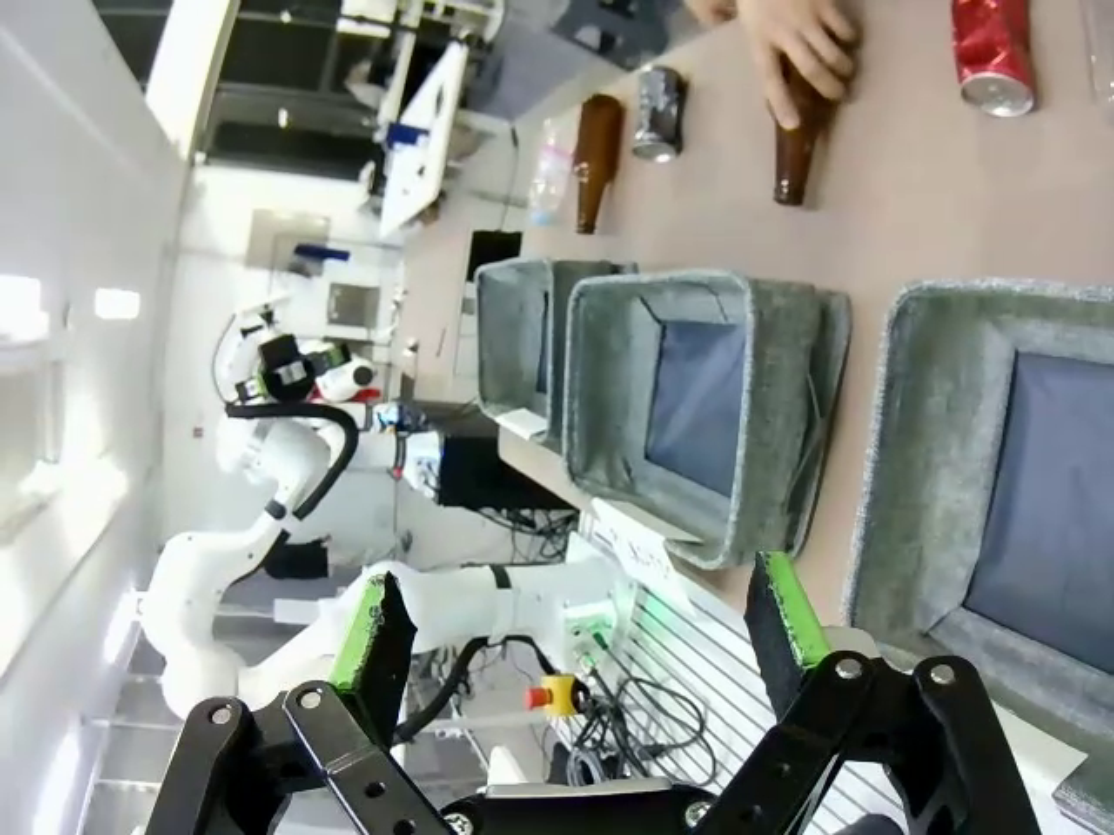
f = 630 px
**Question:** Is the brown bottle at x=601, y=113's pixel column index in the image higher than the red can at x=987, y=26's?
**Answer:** no

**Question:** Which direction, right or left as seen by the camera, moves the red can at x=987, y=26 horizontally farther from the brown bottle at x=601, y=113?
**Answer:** right

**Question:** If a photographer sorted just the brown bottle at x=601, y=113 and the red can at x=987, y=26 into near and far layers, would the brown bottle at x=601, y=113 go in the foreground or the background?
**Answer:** the background

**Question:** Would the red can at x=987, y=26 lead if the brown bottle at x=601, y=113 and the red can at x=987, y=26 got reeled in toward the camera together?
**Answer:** yes

